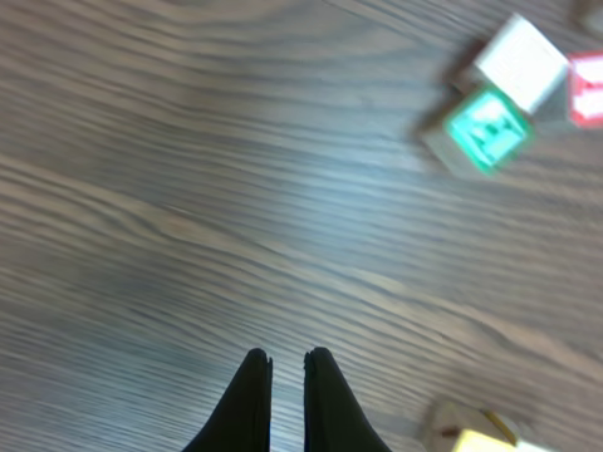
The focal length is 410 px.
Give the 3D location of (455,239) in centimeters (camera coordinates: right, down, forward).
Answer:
(8.2, 0.7, 22.3)

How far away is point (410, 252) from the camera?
0.724ft

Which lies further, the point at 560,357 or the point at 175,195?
the point at 560,357

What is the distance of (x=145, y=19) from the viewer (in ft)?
0.629

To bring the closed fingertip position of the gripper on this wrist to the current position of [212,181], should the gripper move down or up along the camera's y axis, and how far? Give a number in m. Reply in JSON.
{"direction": "up", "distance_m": 0.056}

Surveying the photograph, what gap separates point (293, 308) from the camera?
0.217 metres

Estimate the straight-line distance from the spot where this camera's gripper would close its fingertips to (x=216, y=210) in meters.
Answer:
0.125

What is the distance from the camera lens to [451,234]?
222 millimetres

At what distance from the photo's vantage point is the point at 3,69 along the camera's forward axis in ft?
0.613

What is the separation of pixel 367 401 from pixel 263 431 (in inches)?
6.98

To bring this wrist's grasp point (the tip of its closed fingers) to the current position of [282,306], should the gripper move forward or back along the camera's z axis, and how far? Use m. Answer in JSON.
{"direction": "forward", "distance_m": 0.121}

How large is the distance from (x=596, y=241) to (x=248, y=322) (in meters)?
0.197

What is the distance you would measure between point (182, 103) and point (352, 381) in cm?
17.2

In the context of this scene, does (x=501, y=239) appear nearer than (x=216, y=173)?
No

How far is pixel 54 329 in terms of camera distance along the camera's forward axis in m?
0.204

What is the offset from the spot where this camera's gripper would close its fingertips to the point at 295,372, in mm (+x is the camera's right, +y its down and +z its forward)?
(2, 46, 127)

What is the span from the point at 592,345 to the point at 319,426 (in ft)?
0.790

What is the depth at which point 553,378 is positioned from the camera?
0.240 m

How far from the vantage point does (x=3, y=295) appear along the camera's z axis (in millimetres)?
199

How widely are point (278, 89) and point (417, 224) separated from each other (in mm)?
100

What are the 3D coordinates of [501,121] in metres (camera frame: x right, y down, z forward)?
(0.089, -0.047, 0.186)

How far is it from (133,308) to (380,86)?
17.0cm

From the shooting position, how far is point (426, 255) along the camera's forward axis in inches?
8.73

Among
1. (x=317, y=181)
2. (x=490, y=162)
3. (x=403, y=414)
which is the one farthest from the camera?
(x=403, y=414)

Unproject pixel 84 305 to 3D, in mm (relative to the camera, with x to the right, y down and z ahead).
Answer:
(-112, 41, 205)

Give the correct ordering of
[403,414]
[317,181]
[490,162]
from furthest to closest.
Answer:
1. [403,414]
2. [317,181]
3. [490,162]

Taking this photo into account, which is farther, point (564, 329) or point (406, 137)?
point (564, 329)
